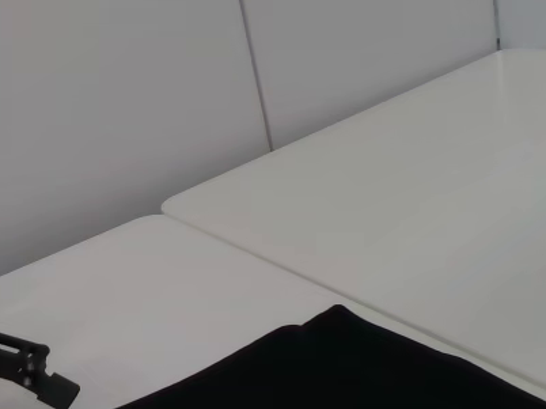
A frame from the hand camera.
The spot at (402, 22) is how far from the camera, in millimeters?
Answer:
~1061 mm
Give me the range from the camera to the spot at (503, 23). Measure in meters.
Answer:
~1.144 m
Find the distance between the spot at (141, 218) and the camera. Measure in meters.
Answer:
~0.878 m
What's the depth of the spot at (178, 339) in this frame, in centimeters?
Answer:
~63.6 cm
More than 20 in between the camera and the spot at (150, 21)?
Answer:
yes
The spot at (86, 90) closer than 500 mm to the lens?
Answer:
no
